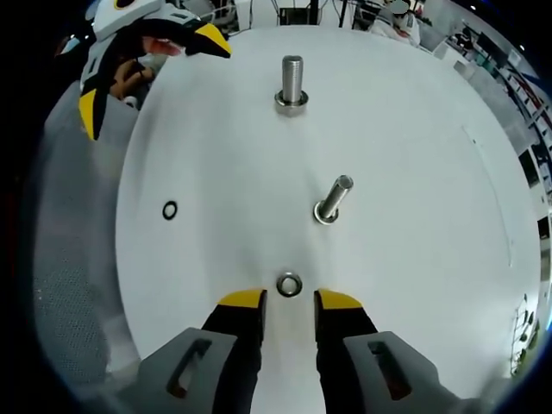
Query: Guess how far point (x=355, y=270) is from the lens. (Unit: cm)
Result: 13.1
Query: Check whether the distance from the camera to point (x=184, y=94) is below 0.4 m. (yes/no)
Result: yes
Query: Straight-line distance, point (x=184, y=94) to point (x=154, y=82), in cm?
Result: 14.7
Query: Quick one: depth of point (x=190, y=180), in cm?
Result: 15.7
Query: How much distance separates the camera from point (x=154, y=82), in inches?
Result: 9.2
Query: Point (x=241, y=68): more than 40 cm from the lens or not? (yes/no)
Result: no
